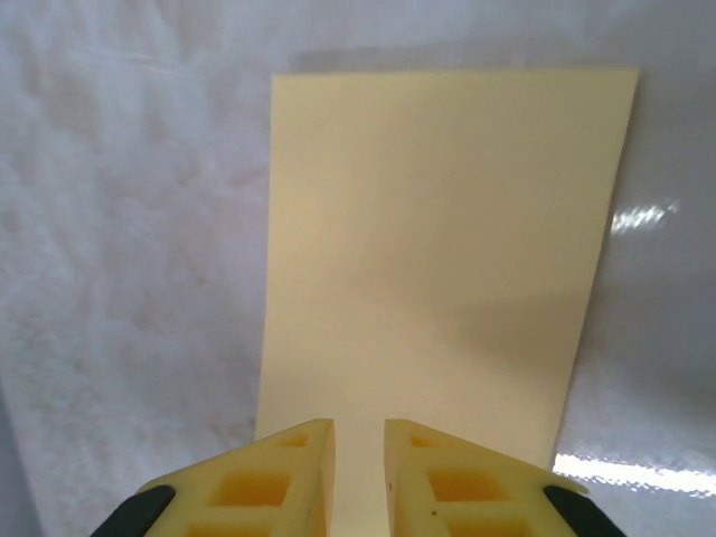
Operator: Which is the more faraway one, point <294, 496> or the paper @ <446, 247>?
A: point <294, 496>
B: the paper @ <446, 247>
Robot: B
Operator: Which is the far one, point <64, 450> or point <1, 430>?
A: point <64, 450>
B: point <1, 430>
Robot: B
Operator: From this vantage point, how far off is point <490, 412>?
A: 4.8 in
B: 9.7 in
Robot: A
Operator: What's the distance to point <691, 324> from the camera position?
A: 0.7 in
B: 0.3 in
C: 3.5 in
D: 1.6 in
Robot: C
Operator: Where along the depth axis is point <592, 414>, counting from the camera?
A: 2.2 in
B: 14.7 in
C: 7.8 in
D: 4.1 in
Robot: D
